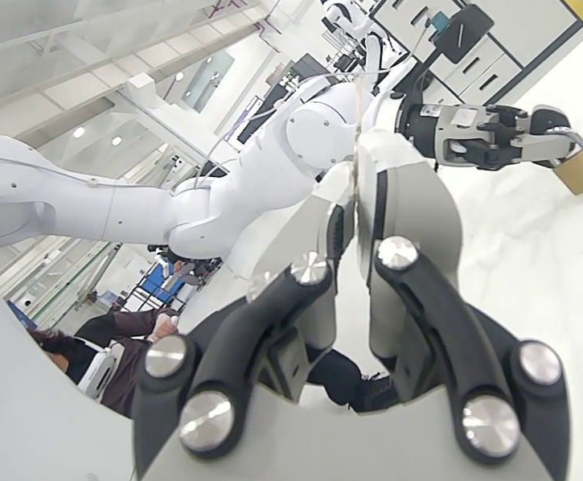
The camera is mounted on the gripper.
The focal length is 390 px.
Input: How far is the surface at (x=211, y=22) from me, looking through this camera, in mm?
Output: Roughly 5064 millimeters.
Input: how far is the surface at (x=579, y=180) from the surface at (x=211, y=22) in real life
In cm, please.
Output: ~578.7 centimeters
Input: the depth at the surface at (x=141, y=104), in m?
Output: Approximately 4.469 meters.
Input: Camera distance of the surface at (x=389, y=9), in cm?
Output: That's 167.4 centimeters.
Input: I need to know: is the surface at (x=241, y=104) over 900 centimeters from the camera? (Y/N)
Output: N
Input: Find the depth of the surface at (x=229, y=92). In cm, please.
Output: Looks like 492.6 centimeters.
